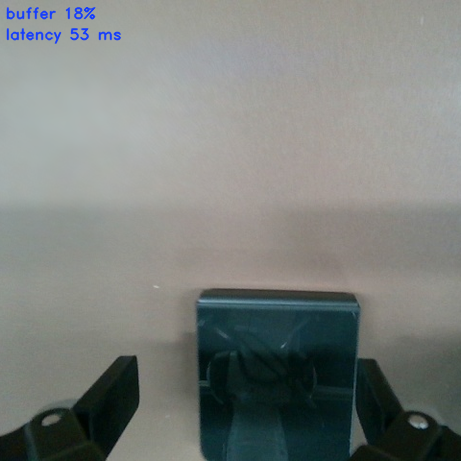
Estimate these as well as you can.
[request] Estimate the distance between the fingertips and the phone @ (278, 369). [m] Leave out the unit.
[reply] 0.012
